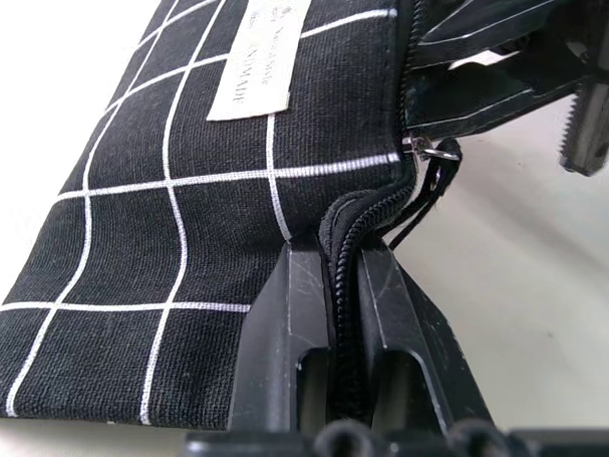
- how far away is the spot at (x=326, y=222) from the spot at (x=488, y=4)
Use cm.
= 7.2
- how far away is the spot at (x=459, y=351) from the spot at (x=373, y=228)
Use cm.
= 2.9
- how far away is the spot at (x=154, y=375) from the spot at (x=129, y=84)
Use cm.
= 11.5
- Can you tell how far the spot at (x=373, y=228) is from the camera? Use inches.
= 3.2
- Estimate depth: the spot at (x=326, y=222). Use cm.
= 8.7
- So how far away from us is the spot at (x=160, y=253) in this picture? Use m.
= 0.115
